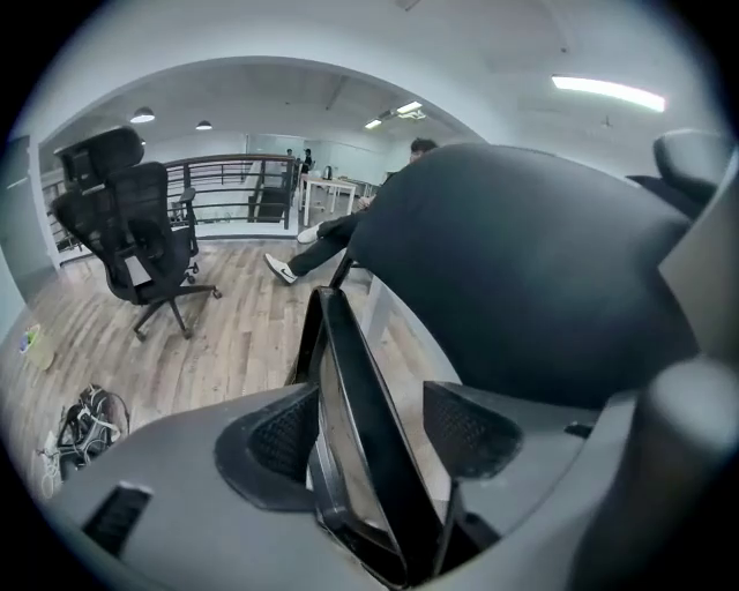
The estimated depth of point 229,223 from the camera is 1.93 m.
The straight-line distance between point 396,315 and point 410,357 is 0.39 m.
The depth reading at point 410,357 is 1.11 m.
